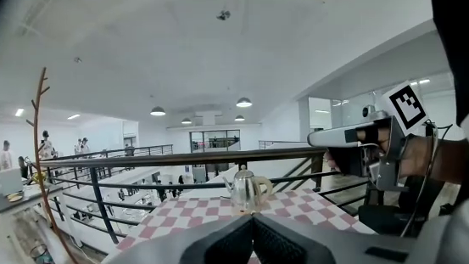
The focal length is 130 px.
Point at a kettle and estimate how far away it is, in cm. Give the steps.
Position in the image: (248, 197)
Endpoints: (231, 194), (270, 181)
Apparent size = sqrt((270 - 231)^2 + (194 - 181)^2) = 41 px
Actual size: about 20.1 cm
Distance from the camera = focal length * actual size / apparent size = 130 * 20.1 / 41 = 63.7 cm
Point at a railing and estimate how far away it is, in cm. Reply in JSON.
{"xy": [311, 154], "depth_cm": 92.9}
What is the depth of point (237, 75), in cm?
410.2
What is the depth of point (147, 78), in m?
3.341
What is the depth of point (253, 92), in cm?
533.8
